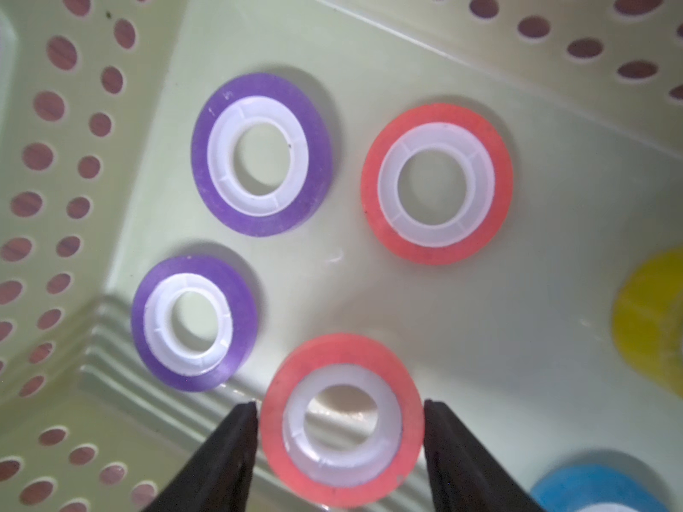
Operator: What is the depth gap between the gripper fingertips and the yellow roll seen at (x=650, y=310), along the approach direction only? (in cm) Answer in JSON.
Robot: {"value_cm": 1.8}
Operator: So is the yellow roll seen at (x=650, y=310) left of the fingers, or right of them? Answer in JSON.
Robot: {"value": "right"}
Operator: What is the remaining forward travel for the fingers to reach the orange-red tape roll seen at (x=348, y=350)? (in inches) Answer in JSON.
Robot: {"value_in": 0.3}
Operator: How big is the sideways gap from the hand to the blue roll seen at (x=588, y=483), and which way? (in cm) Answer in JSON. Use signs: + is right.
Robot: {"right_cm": 9.7}
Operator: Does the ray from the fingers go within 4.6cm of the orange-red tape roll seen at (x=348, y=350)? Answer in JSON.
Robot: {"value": true}
